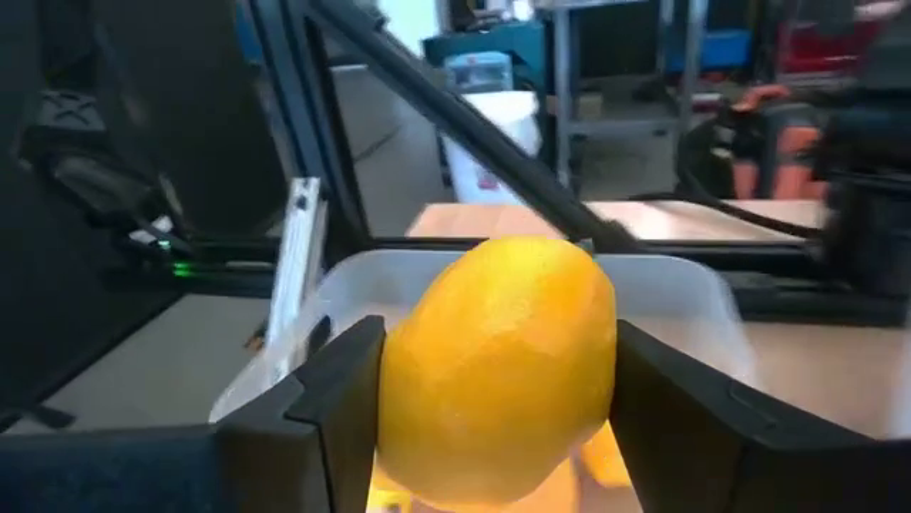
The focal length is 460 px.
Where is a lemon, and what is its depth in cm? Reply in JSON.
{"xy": [501, 348], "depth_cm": 8.5}
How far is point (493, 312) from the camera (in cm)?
8.8
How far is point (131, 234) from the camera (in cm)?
41.7
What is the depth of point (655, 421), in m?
0.084
